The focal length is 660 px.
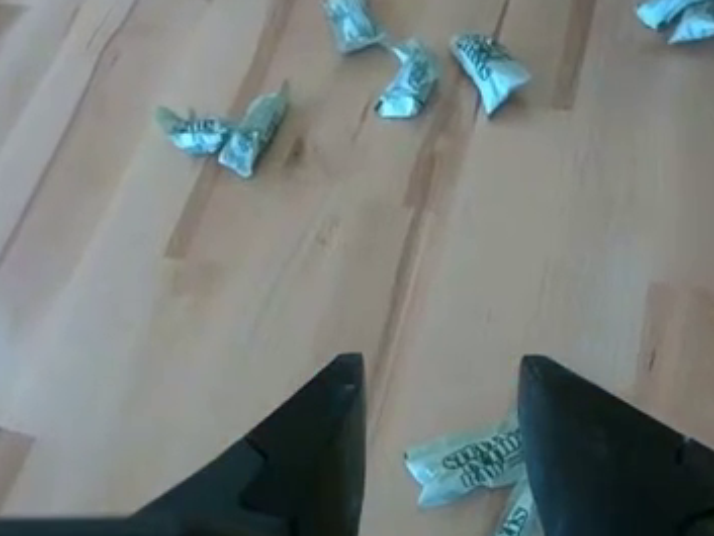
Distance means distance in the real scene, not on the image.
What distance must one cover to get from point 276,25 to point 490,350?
0.225 meters

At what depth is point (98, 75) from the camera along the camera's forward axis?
1.266 feet

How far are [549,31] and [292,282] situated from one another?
0.588 feet

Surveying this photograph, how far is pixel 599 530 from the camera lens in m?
0.074

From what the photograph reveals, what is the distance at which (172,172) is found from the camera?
1.116 ft

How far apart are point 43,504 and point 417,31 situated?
285mm

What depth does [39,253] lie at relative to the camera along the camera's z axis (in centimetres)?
33.8

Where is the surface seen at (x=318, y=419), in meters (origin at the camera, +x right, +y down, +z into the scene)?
(-0.005, 0.018, 0.080)

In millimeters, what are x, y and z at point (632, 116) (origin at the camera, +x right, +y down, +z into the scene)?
(125, -69, 292)

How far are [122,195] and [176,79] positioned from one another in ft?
0.248

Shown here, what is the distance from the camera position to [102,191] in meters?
0.347

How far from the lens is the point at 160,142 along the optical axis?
1.153 feet

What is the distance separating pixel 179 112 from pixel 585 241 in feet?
0.732

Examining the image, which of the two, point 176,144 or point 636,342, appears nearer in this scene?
point 636,342

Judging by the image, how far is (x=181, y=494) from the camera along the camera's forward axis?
0.209ft

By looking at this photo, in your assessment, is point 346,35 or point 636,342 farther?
point 346,35

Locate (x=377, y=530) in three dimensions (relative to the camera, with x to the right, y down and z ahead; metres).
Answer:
(0.008, 0.097, 0.242)

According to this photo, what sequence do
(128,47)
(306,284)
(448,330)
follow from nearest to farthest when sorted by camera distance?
(448,330), (306,284), (128,47)

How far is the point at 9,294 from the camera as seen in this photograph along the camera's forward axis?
1.088ft

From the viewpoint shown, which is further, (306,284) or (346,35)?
(346,35)

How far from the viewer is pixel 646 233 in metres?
0.267

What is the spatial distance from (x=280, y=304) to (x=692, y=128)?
19.9 cm

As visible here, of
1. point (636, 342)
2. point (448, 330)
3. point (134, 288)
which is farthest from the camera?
point (134, 288)
